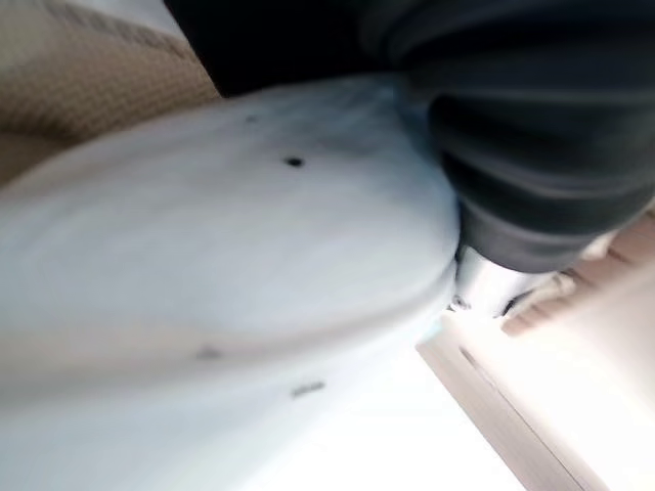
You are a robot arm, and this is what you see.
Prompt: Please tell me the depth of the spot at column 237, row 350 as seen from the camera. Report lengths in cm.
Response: 14.2

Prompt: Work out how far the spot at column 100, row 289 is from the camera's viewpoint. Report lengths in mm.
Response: 131

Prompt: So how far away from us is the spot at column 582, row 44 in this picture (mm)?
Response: 87

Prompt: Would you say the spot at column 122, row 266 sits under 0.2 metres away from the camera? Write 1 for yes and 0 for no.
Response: 1

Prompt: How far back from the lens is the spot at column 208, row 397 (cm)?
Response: 14.1

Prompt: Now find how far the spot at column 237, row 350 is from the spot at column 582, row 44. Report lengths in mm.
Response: 158

